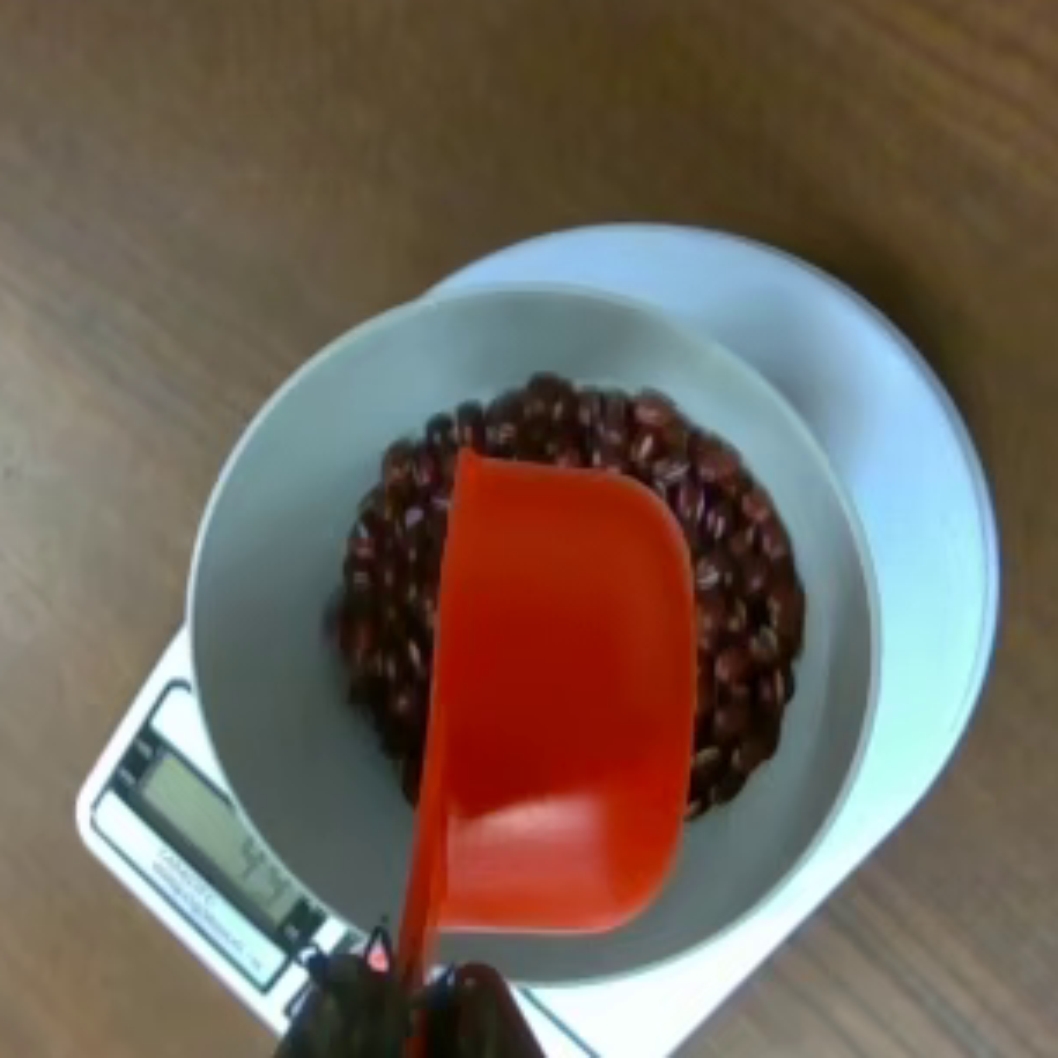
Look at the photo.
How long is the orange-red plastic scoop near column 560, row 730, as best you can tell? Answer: Around 5.7 cm
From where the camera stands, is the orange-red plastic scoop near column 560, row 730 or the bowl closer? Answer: The orange-red plastic scoop
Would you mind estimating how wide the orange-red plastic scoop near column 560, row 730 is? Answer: Around 3.2 cm
